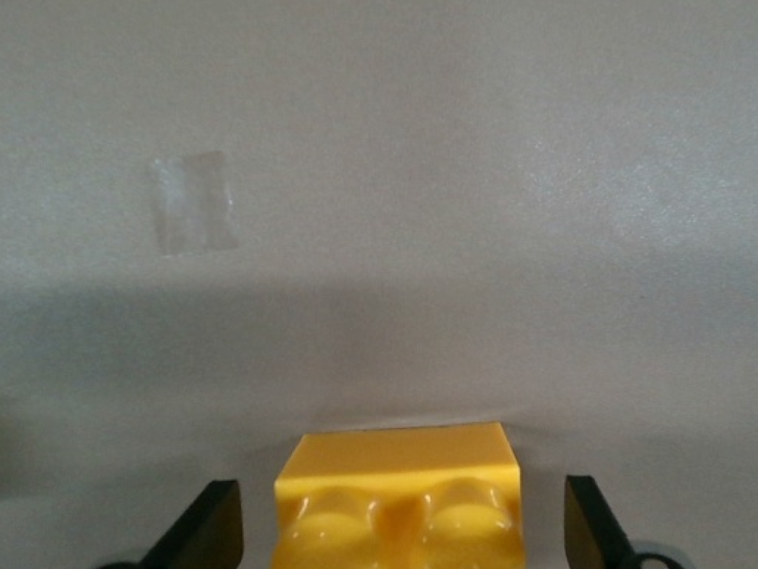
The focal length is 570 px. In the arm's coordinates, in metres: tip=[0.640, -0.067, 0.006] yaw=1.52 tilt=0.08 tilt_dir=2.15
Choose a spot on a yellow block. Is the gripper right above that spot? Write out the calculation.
Yellow block: pixel (401, 522)
Going straight down, the gripper lands at: (405, 490)
Gap right in the picture: about -0.001 m
Gap up in the picture: about 0.000 m
Picture right, in the arm's axes = (cos(yaw), sin(yaw)) = (cos(1.52), sin(1.52)) = (0.051, 0.999)
Picture up, in the arm's axes = (-sin(yaw), cos(yaw)) = (-0.999, 0.051)
Move = gap right * picture right + gap up * picture up = -0.001 * (0.051, 0.999) + 0.000 * (-0.999, 0.051) = (0.000, -0.001) m
Target = tip + move = (0.640, -0.067) + (0.000, -0.001) = (0.640, -0.068) m
Length of the move = sqrt(0.000^2 + (-0.001)^2) = 0.001 m
Lined up (within 0.02 m)? 0.001 < 0.02, so yes
